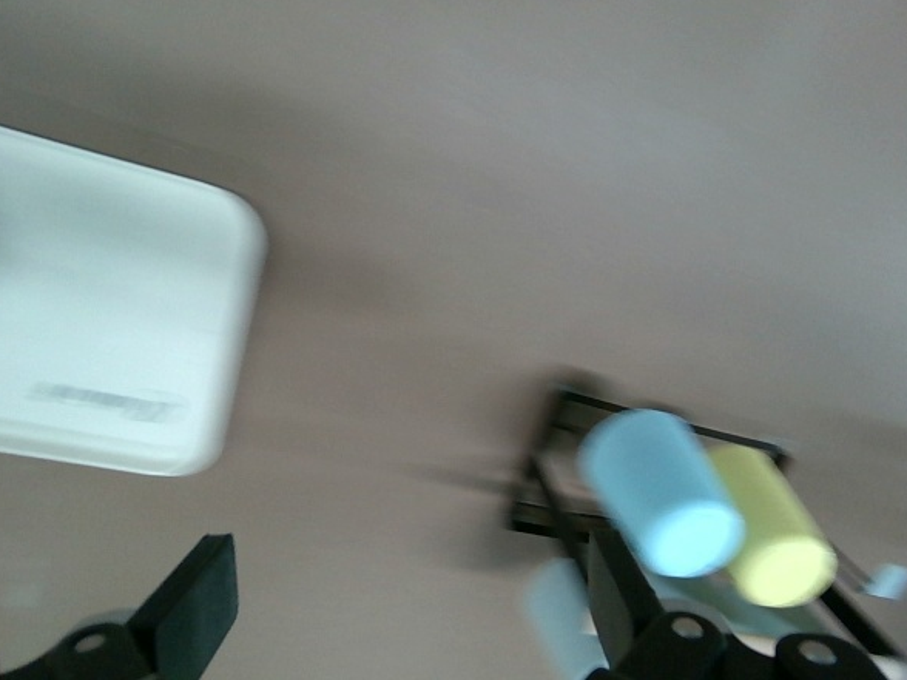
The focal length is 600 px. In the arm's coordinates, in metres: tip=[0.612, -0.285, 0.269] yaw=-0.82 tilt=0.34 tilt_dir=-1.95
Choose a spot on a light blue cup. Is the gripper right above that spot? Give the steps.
Light blue cup: pixel (650, 472)
Where the gripper would land: (378, 257)
Offset right in the picture ≈ 0.152 m
Offset up in the picture ≈ -0.108 m
Picture right, in the arm's axes = (cos(yaw), sin(yaw)) = (cos(-0.82), sin(-0.82)) = (0.682, -0.731)
Picture up, in the arm's axes = (-sin(yaw), cos(yaw)) = (0.731, 0.682)
Move = offset right * picture right + offset up * picture up = 0.152 * (0.682, -0.731) + (-0.108) * (0.731, 0.682) = (0.025, -0.185) m
New position = tip + move = (0.612, -0.285) + (0.025, -0.185) = (0.637, -0.470) m
Distance to move = sqrt(0.025^2 + (-0.185)^2) = 0.187 m
Lined up (within 0.02 m)? 0.187 >= 0.02, so no
